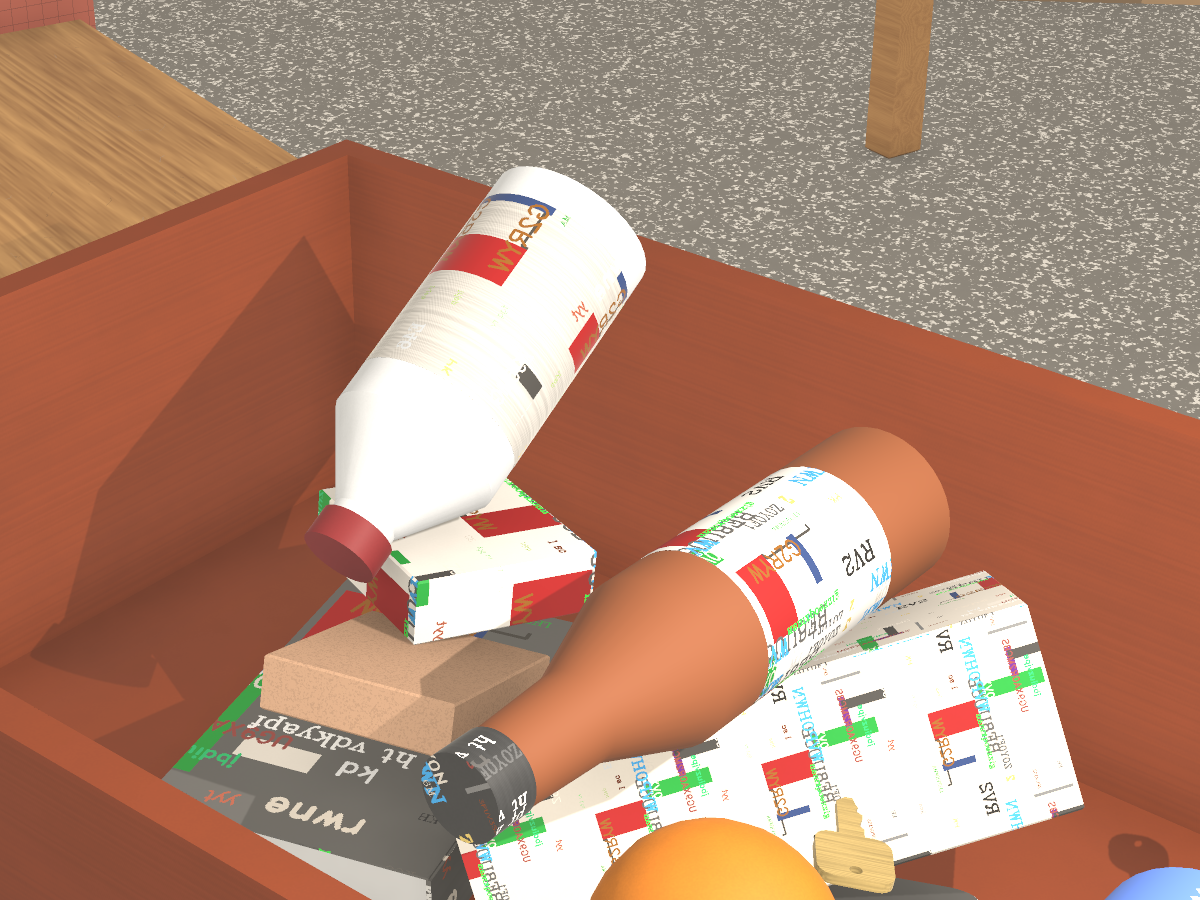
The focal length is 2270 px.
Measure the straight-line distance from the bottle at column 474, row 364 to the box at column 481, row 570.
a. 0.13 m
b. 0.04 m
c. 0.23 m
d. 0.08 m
d
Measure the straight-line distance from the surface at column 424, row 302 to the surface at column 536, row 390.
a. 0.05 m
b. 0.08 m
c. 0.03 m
a
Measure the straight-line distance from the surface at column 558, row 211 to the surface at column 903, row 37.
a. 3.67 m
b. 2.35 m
b
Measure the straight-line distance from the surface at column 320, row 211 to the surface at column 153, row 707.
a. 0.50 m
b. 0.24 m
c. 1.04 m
b
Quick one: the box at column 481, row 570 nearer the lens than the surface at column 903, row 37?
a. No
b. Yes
b
